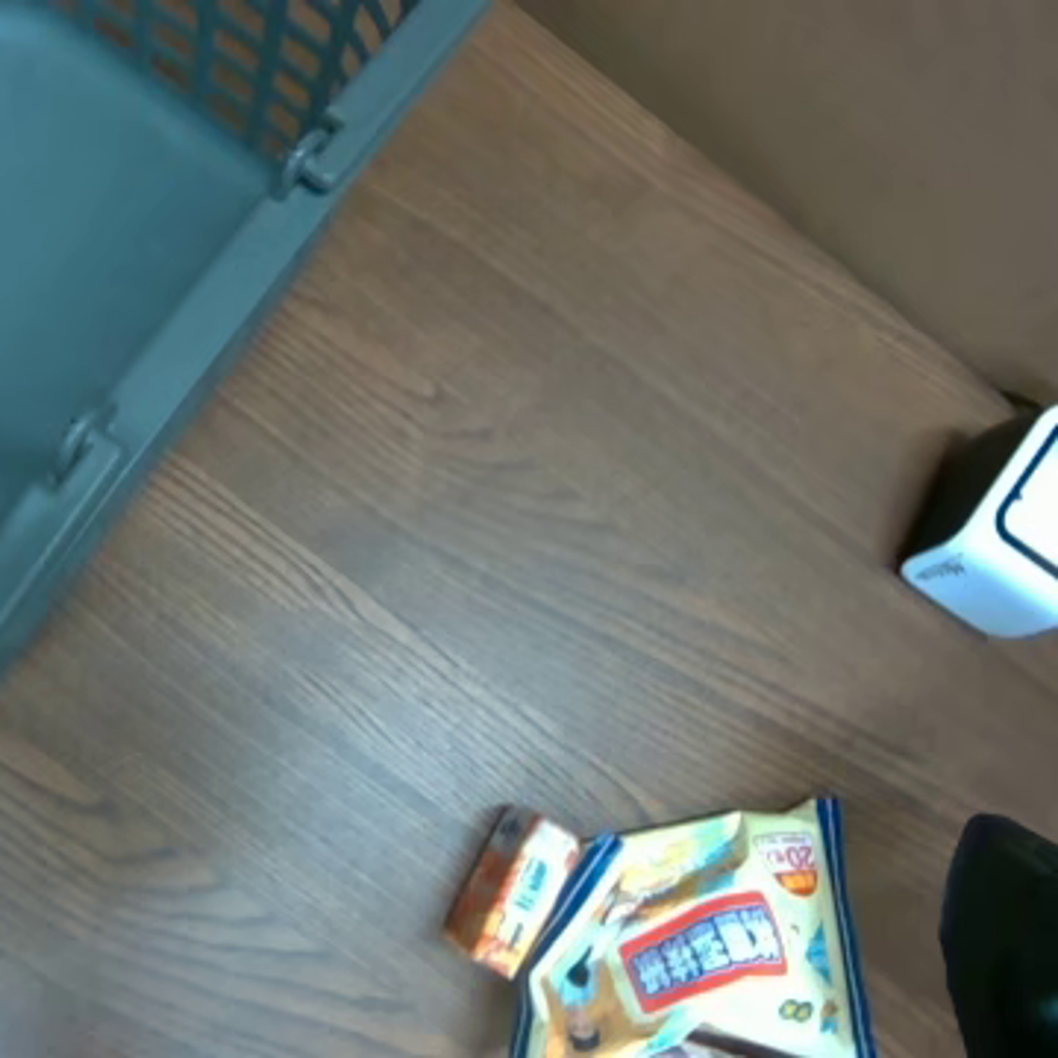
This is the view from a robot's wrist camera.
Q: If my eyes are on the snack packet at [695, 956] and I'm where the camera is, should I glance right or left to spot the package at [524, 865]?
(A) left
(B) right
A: A
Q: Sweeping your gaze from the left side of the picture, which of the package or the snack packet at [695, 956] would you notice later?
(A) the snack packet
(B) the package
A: A
